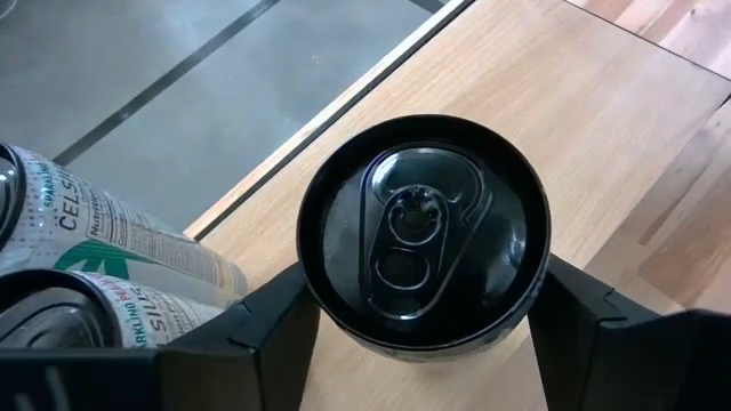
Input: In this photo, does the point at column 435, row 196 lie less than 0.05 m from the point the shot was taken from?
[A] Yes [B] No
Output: B
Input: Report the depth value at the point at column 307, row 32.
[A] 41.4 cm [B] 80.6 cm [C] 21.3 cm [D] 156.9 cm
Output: D
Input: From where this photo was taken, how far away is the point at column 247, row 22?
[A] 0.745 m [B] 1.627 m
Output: B
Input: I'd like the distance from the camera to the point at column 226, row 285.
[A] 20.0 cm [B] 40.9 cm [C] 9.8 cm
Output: A
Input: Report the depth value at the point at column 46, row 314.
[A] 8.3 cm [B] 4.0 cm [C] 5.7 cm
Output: A
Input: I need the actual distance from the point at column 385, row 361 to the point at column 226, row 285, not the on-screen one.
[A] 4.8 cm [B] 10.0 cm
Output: B
